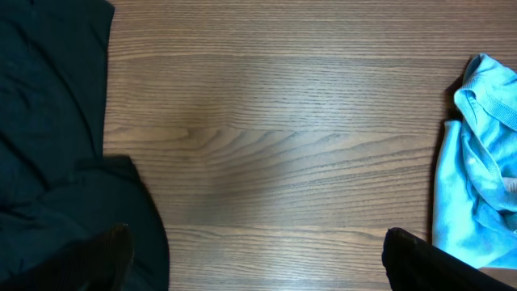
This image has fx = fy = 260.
Projected onto the approach axis, the distance from the fingertips to the black garment near (73, 191) comes to 7 inches.
The gap from the gripper tips to the light blue T-shirt near (474, 217) is around 14 inches.
The black garment near (73, 191) lies to the gripper's left.
